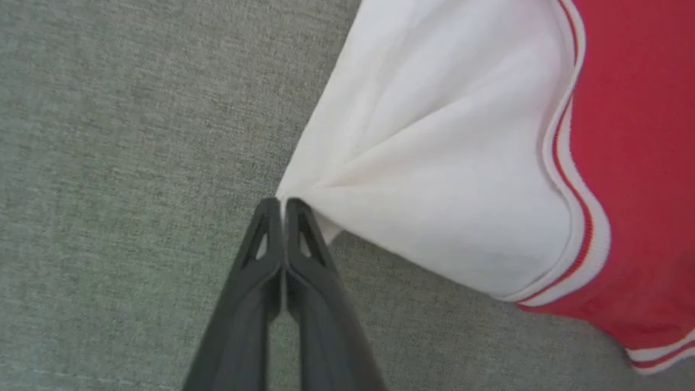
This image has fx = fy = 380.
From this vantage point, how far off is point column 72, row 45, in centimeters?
Around 10.2 cm.
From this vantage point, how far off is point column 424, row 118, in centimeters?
Around 12.9 cm.
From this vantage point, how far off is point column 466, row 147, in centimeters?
Around 13.7 cm.
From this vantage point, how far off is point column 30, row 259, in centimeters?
Around 10.0 cm.
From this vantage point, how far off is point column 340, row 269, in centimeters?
Around 13.2 cm.
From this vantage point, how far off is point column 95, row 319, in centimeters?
Around 10.6 cm.
